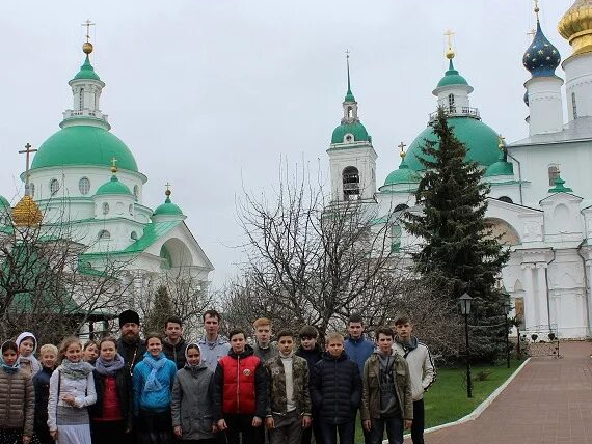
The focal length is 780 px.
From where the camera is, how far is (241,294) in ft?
70.4

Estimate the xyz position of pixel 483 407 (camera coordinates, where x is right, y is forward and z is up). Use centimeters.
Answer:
(403, 1673, -399)

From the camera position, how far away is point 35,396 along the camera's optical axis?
8060 millimetres

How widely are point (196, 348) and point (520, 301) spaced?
47.4 meters

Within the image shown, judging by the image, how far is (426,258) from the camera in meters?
31.7

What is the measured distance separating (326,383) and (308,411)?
14.6 inches

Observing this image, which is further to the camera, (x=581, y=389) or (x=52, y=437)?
(x=581, y=389)

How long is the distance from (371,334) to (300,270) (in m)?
3.10

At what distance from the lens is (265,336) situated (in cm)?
868

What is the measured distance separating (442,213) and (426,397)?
44.6ft

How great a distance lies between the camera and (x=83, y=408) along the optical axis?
814 centimetres

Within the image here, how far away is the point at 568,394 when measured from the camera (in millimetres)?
19206

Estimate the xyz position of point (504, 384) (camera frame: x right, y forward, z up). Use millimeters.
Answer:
(5910, 22120, -4621)

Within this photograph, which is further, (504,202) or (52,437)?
(504,202)

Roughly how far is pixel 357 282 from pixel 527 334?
120 ft

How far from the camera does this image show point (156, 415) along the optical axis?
27.7ft

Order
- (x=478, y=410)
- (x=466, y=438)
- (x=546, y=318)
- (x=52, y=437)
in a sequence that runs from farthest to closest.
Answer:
(x=546, y=318), (x=478, y=410), (x=466, y=438), (x=52, y=437)

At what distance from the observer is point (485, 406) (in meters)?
17.0

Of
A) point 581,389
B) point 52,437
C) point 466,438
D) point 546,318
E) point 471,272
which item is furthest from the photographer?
point 546,318

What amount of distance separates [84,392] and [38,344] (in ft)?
19.0

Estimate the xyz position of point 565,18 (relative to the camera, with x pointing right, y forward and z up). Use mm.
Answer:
(20425, 60239, 15462)

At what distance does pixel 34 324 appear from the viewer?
13.5 meters

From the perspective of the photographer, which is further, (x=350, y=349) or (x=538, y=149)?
(x=538, y=149)
